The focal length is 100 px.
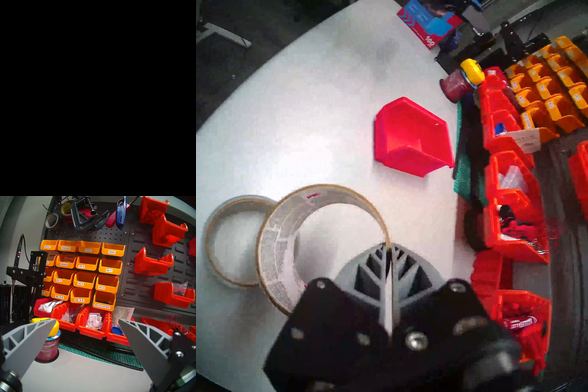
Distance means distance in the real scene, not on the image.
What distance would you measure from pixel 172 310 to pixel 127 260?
32.9 centimetres

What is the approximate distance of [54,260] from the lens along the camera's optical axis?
422 millimetres

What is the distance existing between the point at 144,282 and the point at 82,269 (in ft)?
0.98

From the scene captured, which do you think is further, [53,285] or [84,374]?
[53,285]

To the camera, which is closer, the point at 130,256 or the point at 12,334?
the point at 12,334

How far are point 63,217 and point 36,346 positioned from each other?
22.55 inches

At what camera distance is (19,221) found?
627 mm

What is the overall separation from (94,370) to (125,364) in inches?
4.68

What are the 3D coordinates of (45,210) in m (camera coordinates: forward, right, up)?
(0.598, -0.393, 0.660)

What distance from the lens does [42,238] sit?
0.49m

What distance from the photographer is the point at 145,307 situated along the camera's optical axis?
1.542 ft

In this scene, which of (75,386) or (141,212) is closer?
(75,386)

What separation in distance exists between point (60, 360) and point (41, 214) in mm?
964

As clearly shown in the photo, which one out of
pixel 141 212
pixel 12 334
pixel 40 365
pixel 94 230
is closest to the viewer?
pixel 12 334

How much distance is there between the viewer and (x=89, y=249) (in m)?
0.40

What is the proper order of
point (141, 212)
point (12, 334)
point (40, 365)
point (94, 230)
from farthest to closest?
point (141, 212) → point (94, 230) → point (40, 365) → point (12, 334)

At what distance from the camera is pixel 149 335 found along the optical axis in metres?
0.07

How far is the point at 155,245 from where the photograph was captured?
0.44 metres

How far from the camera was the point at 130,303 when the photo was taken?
476mm

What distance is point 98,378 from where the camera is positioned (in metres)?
0.25

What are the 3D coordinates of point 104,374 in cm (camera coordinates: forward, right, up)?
(27.1, 2.5, -25.2)

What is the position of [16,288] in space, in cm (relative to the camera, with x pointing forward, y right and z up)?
(40.4, -40.4, 2.7)

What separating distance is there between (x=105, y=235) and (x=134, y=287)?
28.9 cm
